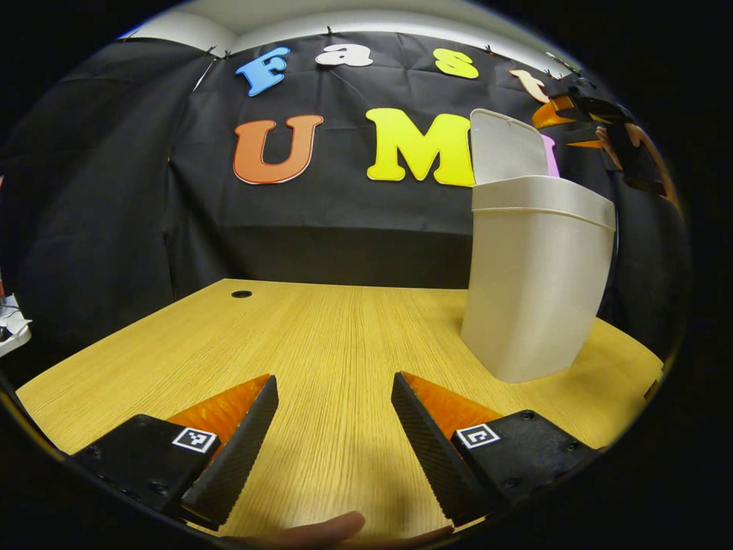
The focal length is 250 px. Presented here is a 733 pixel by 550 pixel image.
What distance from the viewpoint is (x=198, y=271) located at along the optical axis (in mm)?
670

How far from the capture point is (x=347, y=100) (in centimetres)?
58.9

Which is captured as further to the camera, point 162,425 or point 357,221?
point 357,221

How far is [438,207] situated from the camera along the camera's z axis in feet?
2.12

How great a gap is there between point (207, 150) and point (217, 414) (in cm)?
87.0

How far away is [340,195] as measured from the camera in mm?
650

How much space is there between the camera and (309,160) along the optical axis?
0.63m

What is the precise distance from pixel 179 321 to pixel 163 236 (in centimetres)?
49.4

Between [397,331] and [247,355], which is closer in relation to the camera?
[247,355]

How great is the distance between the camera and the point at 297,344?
33.4 cm

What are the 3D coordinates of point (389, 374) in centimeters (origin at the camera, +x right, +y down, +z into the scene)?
(3.2, 13.8, 27.7)

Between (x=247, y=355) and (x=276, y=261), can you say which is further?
(x=276, y=261)

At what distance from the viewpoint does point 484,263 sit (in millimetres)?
323

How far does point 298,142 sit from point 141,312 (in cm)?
79.7

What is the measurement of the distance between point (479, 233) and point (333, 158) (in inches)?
19.85

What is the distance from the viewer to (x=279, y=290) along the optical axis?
23.43 inches

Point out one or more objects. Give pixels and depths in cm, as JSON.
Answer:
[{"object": "desk", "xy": [324, 336], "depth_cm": 36.6}]

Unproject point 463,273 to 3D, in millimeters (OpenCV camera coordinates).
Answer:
(283, -8, 674)
